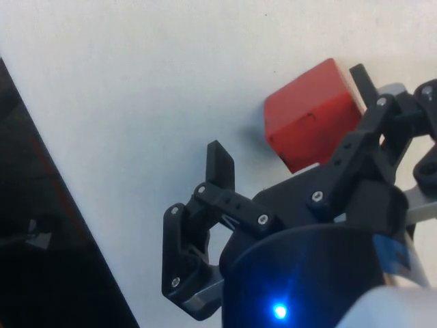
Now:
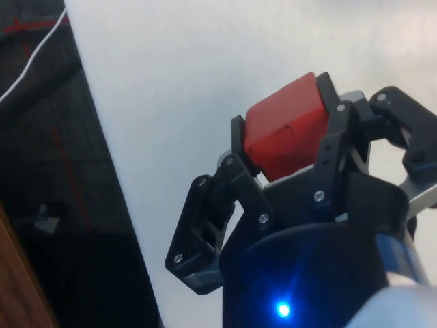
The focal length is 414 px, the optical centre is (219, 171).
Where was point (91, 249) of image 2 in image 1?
[89, 263]
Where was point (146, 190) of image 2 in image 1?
[129, 242]
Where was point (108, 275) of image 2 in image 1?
[110, 290]
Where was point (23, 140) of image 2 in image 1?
[1, 154]
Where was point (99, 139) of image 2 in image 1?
hidden
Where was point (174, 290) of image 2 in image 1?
out of view
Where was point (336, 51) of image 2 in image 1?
[386, 36]
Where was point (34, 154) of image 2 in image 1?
[15, 168]
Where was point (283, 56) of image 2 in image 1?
[305, 50]
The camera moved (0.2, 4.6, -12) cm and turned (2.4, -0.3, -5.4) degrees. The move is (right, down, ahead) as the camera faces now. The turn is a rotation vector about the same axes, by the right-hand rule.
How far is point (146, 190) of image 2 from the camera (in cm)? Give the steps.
Match in image 1: (129, 242)
Lens distortion: small
Without the rotation = (129, 242) rotated by (-2.4, 0.3, 5.4) degrees = (123, 251)
Shift in y = 251 - 190 = 61 px
Pixels from centre = 251 - 171 = 80 px
Depth = (focal length * move down - pixels from centre * move ahead) / shift = (414 * 4.6 - 80 * (-12)) / 61 = (1904.4 - (-960)) / 61 = 2864.4 / 61 = 47.0 cm
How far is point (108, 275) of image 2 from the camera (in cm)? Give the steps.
Match in image 1: (110, 290)
Lens distortion: small
Without the rotation = (110, 290) rotated by (-2.4, 0.3, 5.4) degrees = (99, 298)
Shift in y = 298 - 275 = 23 px
Pixels from centre = 298 - 171 = 127 px
Depth = (focal length * move down - pixels from centre * move ahead) / shift = (414 * 4.6 - 127 * (-12)) / 23 = (1904.4 - (-1524)) / 23 = 3428.4 / 23 = 149.1 cm
